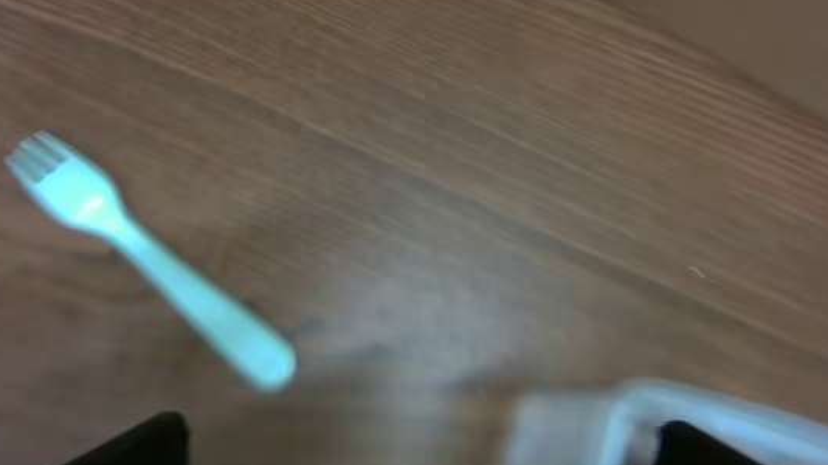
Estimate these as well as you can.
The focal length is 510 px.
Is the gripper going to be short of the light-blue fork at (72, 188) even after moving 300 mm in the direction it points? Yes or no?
No.
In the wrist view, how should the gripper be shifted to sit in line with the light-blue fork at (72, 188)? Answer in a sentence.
Jog 162 mm left and 1 mm up.
